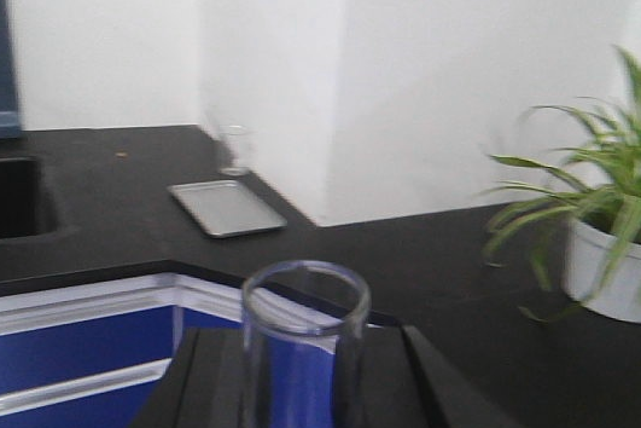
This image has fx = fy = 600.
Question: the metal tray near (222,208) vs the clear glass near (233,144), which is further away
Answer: clear glass

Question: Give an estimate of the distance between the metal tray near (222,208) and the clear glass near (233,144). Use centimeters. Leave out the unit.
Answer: 23.4

